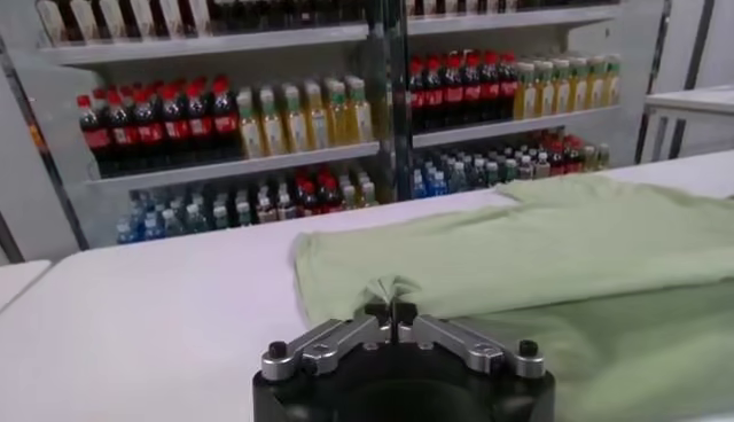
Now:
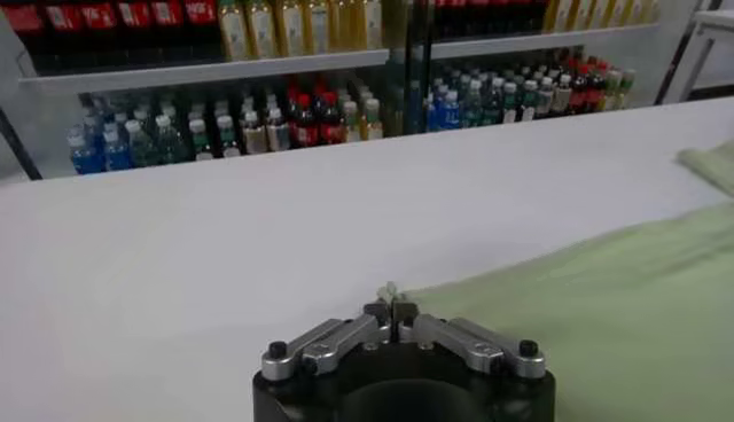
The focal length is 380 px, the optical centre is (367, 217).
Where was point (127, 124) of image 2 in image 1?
[164, 212]
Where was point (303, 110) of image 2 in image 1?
[308, 195]
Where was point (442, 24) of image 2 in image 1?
[423, 119]
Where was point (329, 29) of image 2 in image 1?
[328, 129]
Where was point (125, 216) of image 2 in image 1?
[149, 268]
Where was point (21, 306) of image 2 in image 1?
[80, 320]
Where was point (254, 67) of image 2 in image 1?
[267, 162]
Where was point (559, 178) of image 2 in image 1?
[456, 233]
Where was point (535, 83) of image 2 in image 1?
[514, 161]
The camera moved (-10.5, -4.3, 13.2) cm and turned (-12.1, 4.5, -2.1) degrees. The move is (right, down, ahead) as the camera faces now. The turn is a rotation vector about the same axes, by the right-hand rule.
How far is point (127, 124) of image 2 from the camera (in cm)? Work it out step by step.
In image 1: (164, 212)
Lens distortion: small
Without the rotation = (164, 212) rotated by (12.1, -4.5, 2.1) degrees = (119, 119)
Disparity in x = 119 - 127 = -8 px, too small to triangulate
Depth ≈ 98.5 cm
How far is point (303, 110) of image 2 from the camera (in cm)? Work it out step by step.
In image 1: (308, 195)
Lens distortion: small
Without the rotation = (308, 195) rotated by (12.1, -4.5, 2.1) degrees = (277, 108)
Disparity in x = 277 - 303 = -26 px
Pixels from centre = 277 - 367 = -90 px
Depth = (focal length · move right - pixels from centre · move ahead) / disparity = (380 · (-10.5) - (-90) · 13.2) / (-26) = (-3990 - (-1188)) / (-26) = -2802 / (-26) = 107.8 cm
